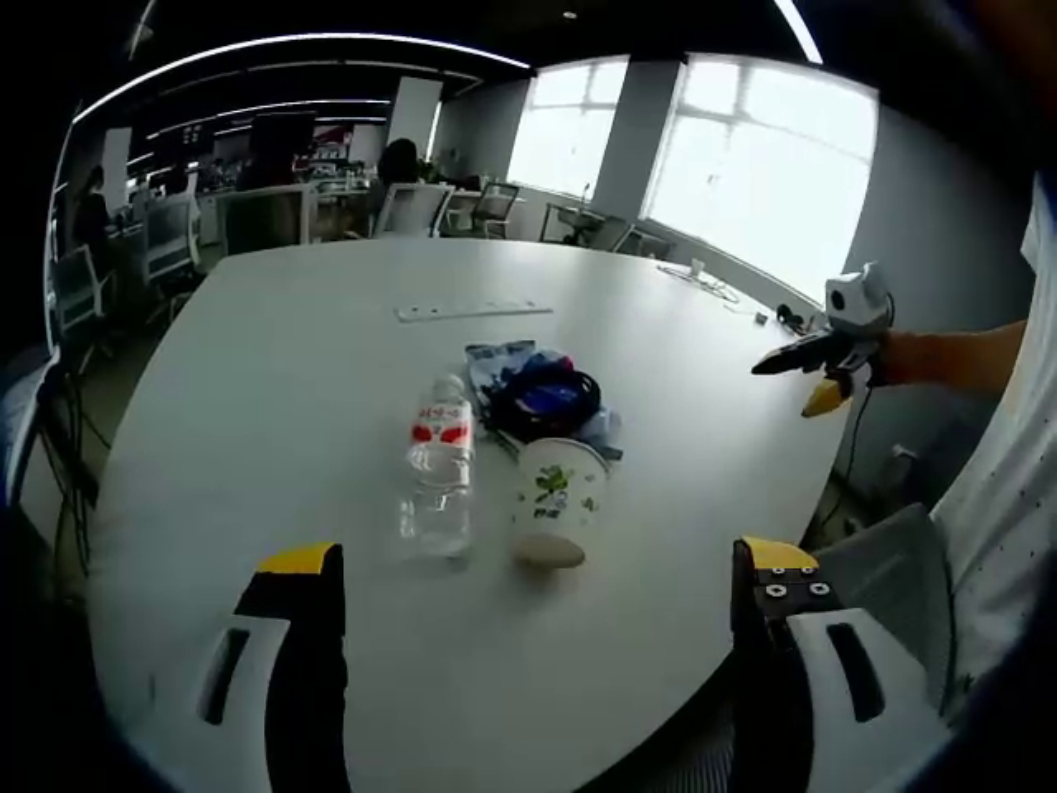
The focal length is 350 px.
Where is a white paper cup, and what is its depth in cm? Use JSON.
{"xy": [564, 479], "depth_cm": 24.6}
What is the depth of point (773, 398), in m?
0.608
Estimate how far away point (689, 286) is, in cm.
131.7
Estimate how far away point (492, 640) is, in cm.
18.8
